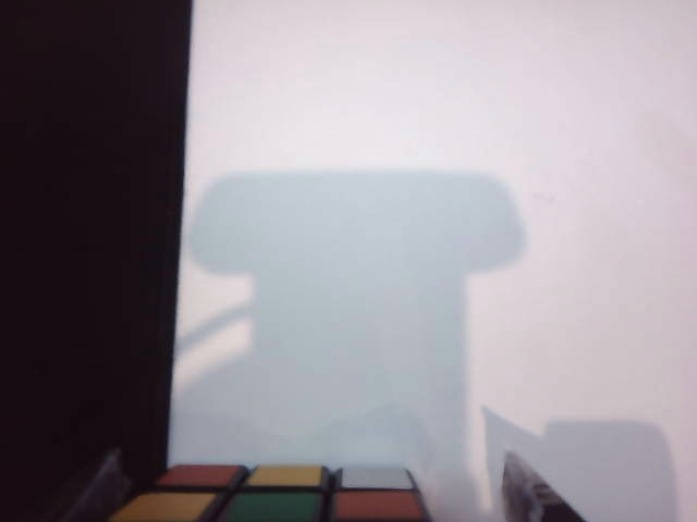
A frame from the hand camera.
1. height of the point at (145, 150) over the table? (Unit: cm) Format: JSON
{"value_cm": 0.0}
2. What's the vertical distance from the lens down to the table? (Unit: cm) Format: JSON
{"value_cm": 12.4}
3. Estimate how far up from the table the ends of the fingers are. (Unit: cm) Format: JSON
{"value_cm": 2.4}
